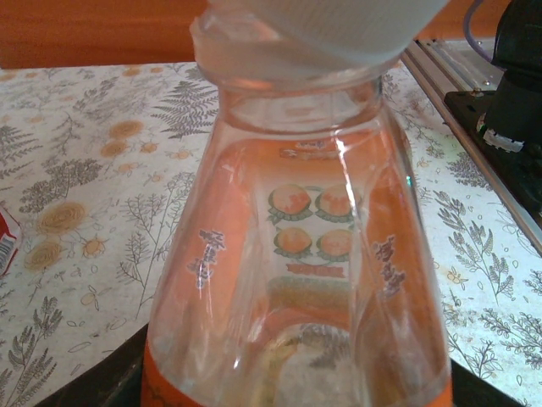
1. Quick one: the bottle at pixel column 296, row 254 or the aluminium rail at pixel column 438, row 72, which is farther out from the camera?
Farther: the aluminium rail
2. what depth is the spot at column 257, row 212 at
Approximately 26.0 cm.
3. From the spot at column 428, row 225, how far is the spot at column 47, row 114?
Somewhere around 47.0 cm.
